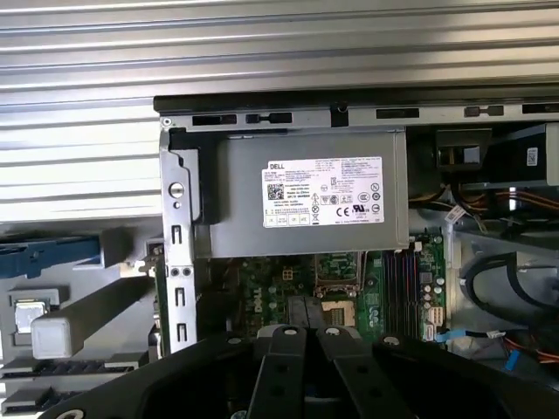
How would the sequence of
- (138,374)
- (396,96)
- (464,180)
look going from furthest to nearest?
(464,180) → (396,96) → (138,374)

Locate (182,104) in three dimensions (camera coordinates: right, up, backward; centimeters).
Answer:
(-5.8, 6.5, -20.6)

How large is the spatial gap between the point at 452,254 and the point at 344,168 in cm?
22.6

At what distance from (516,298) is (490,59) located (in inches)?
10.55

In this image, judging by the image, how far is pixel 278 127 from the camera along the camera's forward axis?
0.21 meters

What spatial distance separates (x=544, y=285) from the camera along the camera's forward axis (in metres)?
0.39

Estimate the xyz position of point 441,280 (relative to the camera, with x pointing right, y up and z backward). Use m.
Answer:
(0.171, -0.071, -0.363)

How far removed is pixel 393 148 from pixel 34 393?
44.0cm

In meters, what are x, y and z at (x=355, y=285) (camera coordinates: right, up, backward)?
(0.080, -0.077, -0.365)

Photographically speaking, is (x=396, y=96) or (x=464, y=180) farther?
(x=464, y=180)

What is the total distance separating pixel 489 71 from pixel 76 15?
452mm

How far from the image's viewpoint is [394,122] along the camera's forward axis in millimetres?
212

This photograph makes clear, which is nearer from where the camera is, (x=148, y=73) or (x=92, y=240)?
(x=92, y=240)

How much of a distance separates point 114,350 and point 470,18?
532 millimetres

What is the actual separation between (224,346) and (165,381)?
2.3 cm

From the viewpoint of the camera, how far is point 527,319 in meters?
0.39

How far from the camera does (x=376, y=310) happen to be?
36.5 cm

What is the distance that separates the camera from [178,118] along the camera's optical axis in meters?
0.21

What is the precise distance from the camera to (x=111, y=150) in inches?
14.70

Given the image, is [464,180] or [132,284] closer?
[464,180]

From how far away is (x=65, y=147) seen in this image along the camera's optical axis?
0.37m

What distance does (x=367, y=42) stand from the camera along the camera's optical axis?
371 millimetres

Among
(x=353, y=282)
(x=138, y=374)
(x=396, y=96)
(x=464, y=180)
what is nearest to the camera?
(x=138, y=374)
